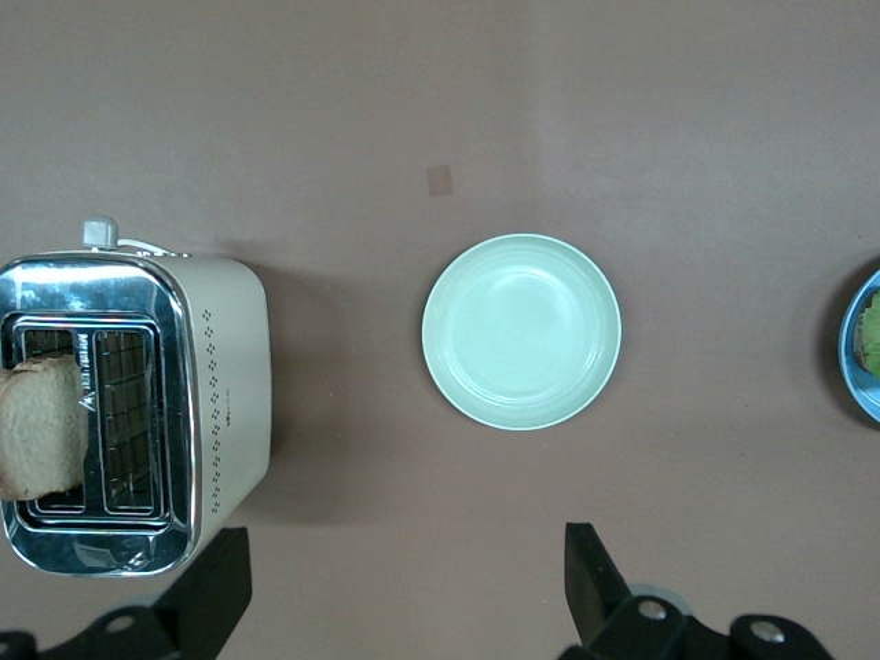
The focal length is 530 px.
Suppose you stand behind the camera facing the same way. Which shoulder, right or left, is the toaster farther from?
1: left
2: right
2
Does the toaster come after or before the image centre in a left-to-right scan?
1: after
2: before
2
